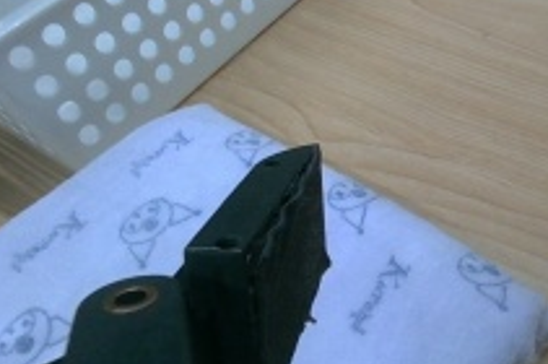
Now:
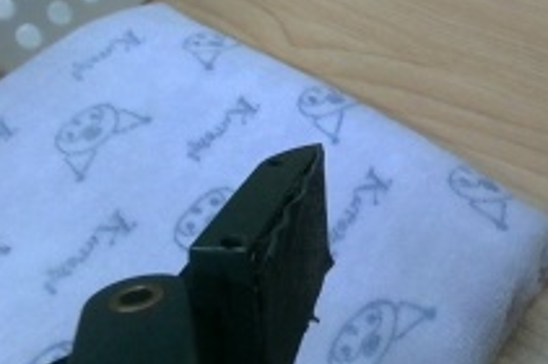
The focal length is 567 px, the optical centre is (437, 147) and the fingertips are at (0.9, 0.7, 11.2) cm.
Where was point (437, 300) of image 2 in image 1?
out of view
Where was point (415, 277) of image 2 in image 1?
[432, 352]
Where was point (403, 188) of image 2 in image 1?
[420, 274]
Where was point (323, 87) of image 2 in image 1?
[348, 181]
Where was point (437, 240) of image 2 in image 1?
[450, 320]
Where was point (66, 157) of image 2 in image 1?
[129, 246]
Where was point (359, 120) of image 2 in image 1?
[380, 213]
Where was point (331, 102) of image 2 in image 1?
[355, 196]
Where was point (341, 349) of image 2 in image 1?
out of view
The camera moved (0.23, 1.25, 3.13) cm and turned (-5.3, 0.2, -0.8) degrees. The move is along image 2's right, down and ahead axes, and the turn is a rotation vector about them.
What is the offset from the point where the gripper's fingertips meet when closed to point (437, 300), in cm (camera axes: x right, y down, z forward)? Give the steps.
In image 1: out of view, so can't triangulate
Depth by eye ≈ 12.9 cm
Right of the camera = (x − centre x) × depth ÷ focal length = (437 − 437) × 12.9 ÷ 567 = 0.0 cm
Down from the camera = (y − centre y) × depth ÷ focal length = (300 − 147) × 12.9 ÷ 567 = 3.5 cm
Offset = (right, down, depth) − fingertips = (0.0, 3.5, 12.9) − (0.9, 0.7, 11.2) = (-0.9, 2.8, 1.7) cm
Between the fingers? no
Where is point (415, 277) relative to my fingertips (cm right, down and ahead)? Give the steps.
In image 1: (432, 352)
Lens distortion: small, but there's too little parallax to triangulate reliably
Depth by eye ≈ 13.5 cm
Right of the camera = (x − centre x) × depth ÷ focal length = (415 − 437) × 13.5 ÷ 567 = -0.5 cm
Down from the camera = (y − centre y) × depth ÷ focal length = (277 − 147) × 13.5 ÷ 567 = 3.1 cm
Offset = (right, down, depth) − fingertips = (-0.5, 3.1, 13.5) − (0.9, 0.7, 11.2) = (-1.4, 2.4, 2.3) cm
Between the fingers? no
